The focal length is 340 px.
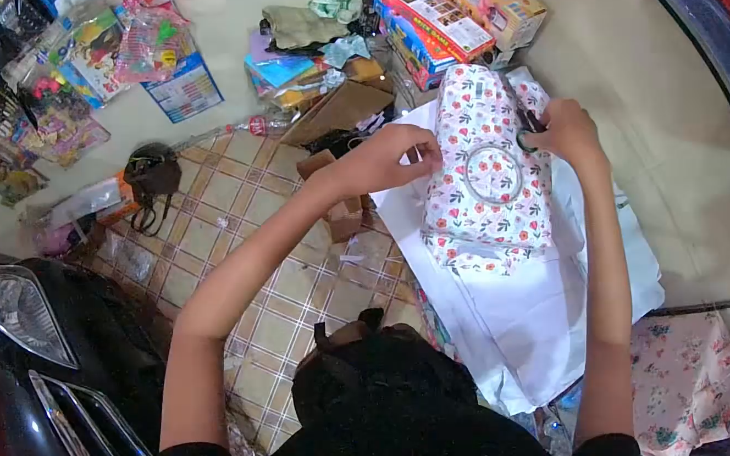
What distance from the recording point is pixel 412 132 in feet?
1.153

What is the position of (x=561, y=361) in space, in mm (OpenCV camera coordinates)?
(298, 202, 418)

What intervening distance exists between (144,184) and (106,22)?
89.3 cm

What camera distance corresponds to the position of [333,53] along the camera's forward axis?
0.996 m

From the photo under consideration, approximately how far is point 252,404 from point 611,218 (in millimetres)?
1444

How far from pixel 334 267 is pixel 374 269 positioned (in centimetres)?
17.3

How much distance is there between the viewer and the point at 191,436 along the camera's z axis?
0.208 meters

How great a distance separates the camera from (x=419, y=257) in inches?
19.87

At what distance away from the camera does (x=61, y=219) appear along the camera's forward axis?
3.793ft

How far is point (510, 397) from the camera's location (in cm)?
44.2

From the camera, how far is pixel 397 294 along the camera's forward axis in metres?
1.447

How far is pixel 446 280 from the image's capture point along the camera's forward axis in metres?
0.484

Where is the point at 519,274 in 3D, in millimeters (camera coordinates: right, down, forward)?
(231, 69, 465)

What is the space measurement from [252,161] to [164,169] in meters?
0.452

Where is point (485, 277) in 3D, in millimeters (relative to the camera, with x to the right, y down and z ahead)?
(175, 72, 465)

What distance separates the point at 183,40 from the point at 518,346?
118.8 cm

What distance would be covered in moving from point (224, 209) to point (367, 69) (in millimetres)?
905

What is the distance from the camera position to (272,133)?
5.034 ft

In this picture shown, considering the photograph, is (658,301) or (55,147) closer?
(658,301)
